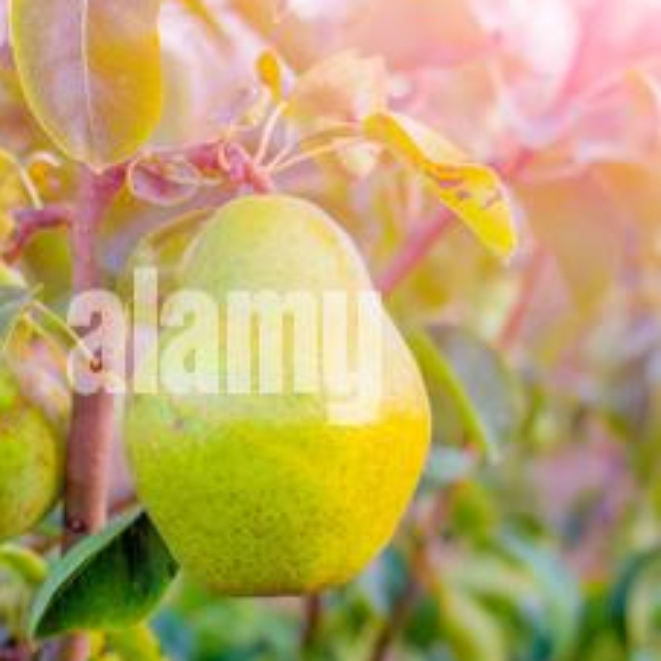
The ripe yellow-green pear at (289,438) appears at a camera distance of 58.6 centimeters.
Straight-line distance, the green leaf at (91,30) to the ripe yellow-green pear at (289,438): 10.6 centimeters.
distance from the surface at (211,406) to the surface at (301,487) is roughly 2.8 centimeters
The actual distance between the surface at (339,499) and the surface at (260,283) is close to 5.4 centimeters.
